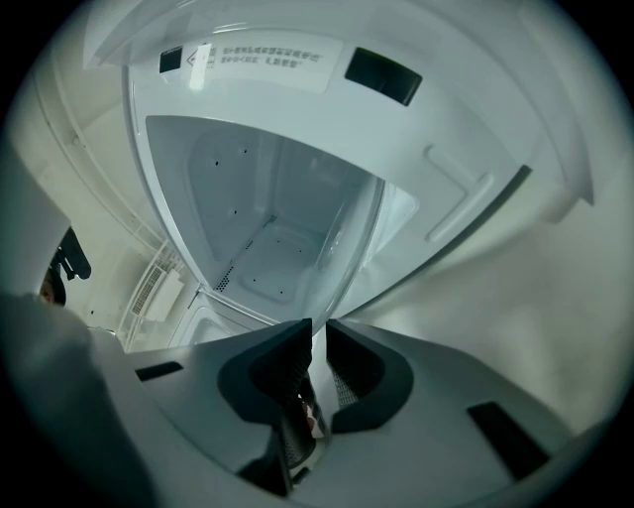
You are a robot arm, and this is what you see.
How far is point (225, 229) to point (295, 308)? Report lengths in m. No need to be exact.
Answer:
0.20
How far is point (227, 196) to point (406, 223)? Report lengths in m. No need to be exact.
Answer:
0.26
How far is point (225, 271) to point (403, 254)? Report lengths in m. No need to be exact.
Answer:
0.31
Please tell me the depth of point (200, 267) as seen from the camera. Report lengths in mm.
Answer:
191
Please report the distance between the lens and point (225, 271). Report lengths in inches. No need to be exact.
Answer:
11
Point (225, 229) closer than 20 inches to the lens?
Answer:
Yes.
